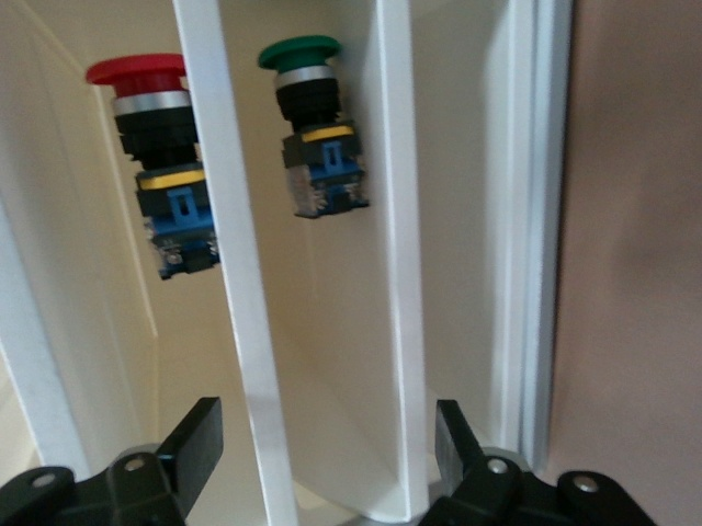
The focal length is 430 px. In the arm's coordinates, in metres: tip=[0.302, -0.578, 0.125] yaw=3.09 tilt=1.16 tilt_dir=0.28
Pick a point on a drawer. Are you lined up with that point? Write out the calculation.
Drawer: pixel (225, 275)
Going straight down, the gripper lands at: (570, 344)
Gap right in the picture ~ -0.015 m
Gap up in the picture ~ 0.063 m
Picture right, in the arm's axes = (cos(yaw), sin(yaw)) = (cos(3.09), sin(3.09)) = (-0.999, 0.052)
Picture up, in the arm's axes = (-sin(yaw), cos(yaw)) = (-0.052, -0.999)
Move = gap right * picture right + gap up * picture up = -0.015 * (-0.999, 0.052) + 0.063 * (-0.052, -0.999) = (0.012, -0.064) m
New position = tip + move = (0.302, -0.578) + (0.012, -0.064) = (0.314, -0.642) m
Distance to move = sqrt(0.012**2 + (-0.064)**2) = 0.065 m
Lined up (within 0.02 m)? 0.065 >= 0.02, so no
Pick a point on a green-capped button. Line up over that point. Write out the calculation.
Green-capped button: pixel (299, 53)
Going straight down, the gripper lands at: (570, 344)
Gap right in the picture ~ -0.071 m
Gap up in the picture ~ 0.137 m
Picture right, in the arm's axes = (cos(yaw), sin(yaw)) = (cos(3.09), sin(3.09)) = (-0.999, 0.052)
Picture up, in the arm's axes = (-sin(yaw), cos(yaw)) = (-0.052, -0.999)
Move = gap right * picture right + gap up * picture up = -0.071 * (-0.999, 0.052) + 0.137 * (-0.052, -0.999) = (0.064, -0.141) m
New position = tip + move = (0.302, -0.578) + (0.064, -0.141) = (0.366, -0.719) m
Distance to move = sqrt(0.064**2 + (-0.141)**2) = 0.155 m
Lined up before the move (within 0.02 m)? 0.155 >= 0.02, so no
